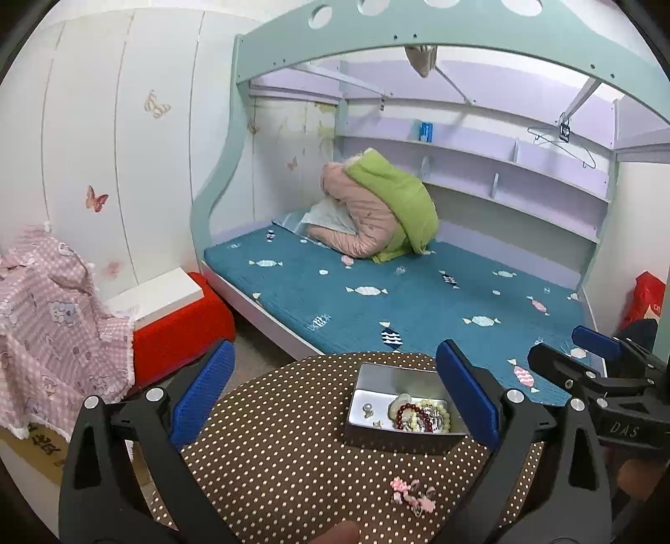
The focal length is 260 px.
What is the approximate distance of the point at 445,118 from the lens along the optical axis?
1.306 metres

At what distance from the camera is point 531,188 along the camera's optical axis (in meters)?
1.079

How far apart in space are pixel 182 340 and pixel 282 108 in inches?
55.99

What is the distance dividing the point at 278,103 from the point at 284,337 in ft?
4.405

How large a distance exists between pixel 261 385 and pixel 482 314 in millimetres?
948

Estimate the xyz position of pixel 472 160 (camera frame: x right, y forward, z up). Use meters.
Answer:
(0.807, 1.264, 0.643)

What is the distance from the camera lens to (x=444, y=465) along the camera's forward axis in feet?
0.770

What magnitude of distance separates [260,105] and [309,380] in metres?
1.479

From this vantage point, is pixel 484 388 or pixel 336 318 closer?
pixel 484 388

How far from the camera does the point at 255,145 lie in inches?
52.56

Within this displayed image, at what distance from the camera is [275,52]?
31.24 inches

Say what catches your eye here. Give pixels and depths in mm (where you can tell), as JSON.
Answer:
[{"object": "white lid", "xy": [158, 294], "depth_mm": 998}, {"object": "pale green bead bracelet", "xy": [440, 408]}, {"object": "open metal tin", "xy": [398, 445], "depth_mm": 246}, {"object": "round brown polka-dot table", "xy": [272, 443], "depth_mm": 265}, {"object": "dark red bead bracelet", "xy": [403, 418]}, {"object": "pink checked cloth", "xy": [50, 317]}]

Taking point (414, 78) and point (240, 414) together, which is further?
point (414, 78)

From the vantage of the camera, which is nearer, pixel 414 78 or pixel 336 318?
pixel 336 318

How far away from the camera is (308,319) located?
2.997 ft

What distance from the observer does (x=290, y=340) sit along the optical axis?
2.947 ft

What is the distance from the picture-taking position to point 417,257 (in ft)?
4.526

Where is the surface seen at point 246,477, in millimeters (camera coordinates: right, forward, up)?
(-106, 216, -247)
